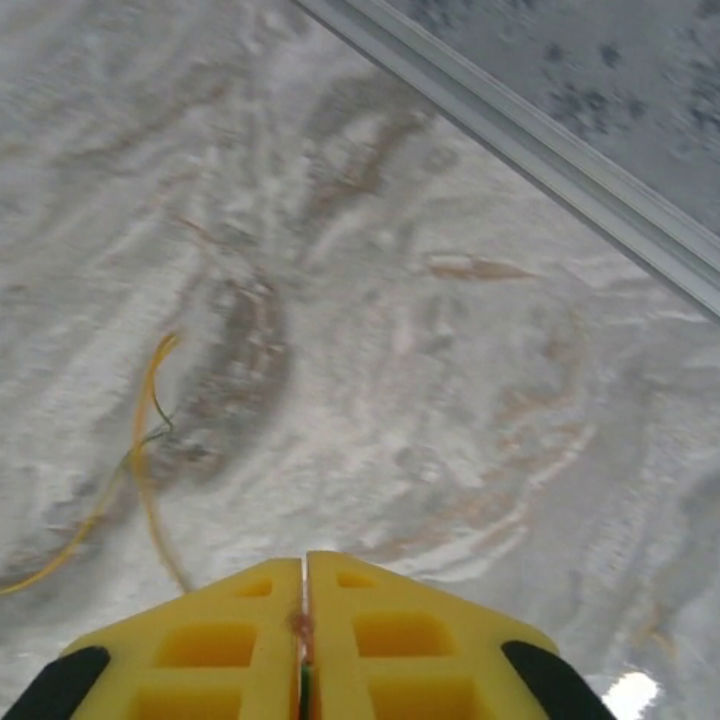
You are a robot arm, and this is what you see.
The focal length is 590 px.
[request] How far is the rail at pixel (566, 165) from the fingertips, broken down into sideways, up-down and forward-back (cm)?
[reply] right by 14.6 / up by 3.3 / forward by 26.1
